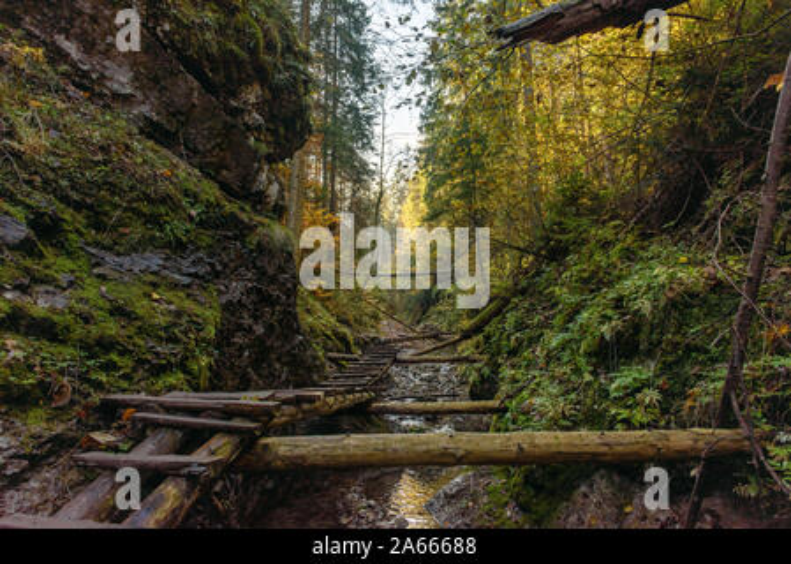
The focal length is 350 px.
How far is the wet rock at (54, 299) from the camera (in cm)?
277.9
